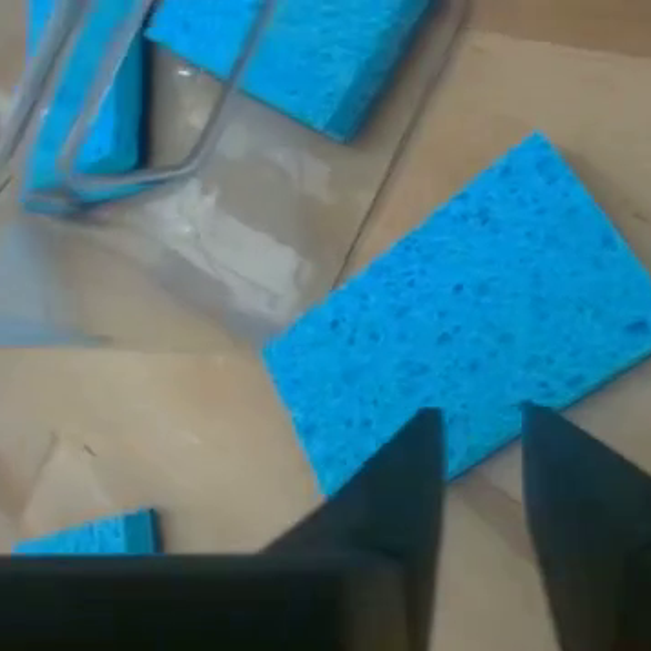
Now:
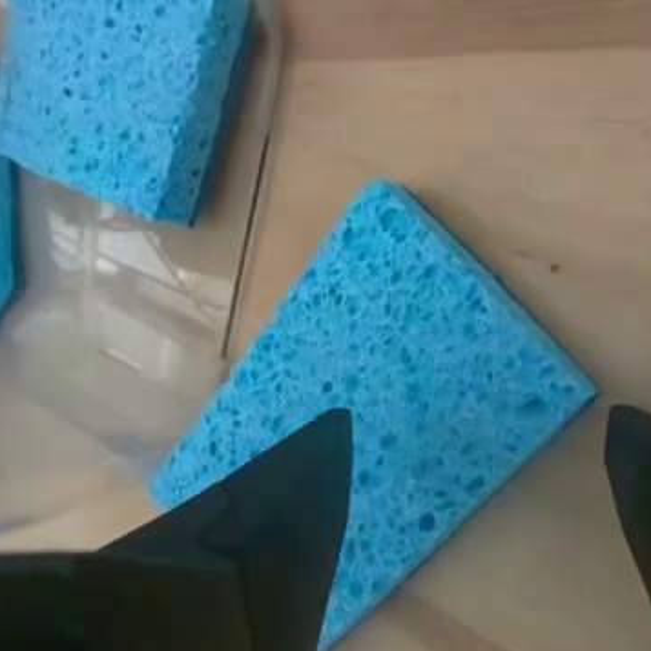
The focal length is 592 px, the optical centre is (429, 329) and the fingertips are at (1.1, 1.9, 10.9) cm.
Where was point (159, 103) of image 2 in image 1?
[350, 32]
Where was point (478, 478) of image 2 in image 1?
[580, 376]
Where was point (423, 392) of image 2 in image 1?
[545, 304]
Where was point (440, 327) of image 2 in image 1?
[572, 255]
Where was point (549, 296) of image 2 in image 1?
out of view
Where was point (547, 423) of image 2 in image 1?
[648, 342]
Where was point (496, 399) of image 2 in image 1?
[608, 317]
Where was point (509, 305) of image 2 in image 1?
[632, 249]
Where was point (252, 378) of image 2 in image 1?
[387, 271]
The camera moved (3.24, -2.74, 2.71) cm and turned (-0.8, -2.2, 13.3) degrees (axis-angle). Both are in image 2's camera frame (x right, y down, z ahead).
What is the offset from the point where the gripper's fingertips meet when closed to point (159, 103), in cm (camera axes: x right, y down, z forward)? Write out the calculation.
Match in image 1: (350, 32)
Lens distortion: small
With the camera's turn undone = (350, 32) rotated by (0.8, 2.2, -13.3) degrees = (305, 47)
Parallax in x = 305 − 159 = 146 px
Pixels from centre = 305 − 429 = -124 px
Depth = (focal length × move right − pixels from centre × move ahead) / parallax = (592 × 3.24 − (-124) × 2.71) / 146 = (1918.08 − (-336.04)) / 146 = 2254.12 / 146 = 15.4 cm
Right of the camera = (x − centre x) × depth / focal length = (159 − 429) × 15.4 / 592 = -7.0 cm
Down from the camera = (y − centre y) × depth / focal length = (103 − 329) × 15.4 / 592 = -5.9 cm
Offset = (right, down, depth) − fingertips = (-7.0, -5.9, 15.4) − (1.1, 1.9, 10.9) = (-8.1, -7.8, 4.5) cm
Between the fingers? no
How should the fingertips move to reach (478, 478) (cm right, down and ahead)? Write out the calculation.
Match in image 1: (580, 376)
Lens distortion: small
With the camera's turn undone = (580, 376) rotated by (0.8, 2.2, -13.3) degrees = (610, 329)
Parallax in y = 329 − 478 = -149 px
Pixels from centre = 329 − 329 = 0 px
Depth = (focal length × move down − pixels from centre × move ahead) / parallax = (592 × (-2.74) − 0 × 2.71) / (-149) = (-1622.08 − 0) / (-149) = -1622.08 / (-149) = 10.9 cm
Right of the camera = (x − centre x) × depth / focal length = (478 − 429) × 10.9 / 592 = 0.9 cm
Down from the camera = (y − centre y) × depth / focal length = (478 − 329) × 10.9 / 592 = 2.7 cm
Offset = (right, down, depth) − fingertips = (0.9, 2.7, 10.9) − (1.1, 1.9, 10.9) = (-0.2, 0.8, 0.0) cm
Between the fingers? yes
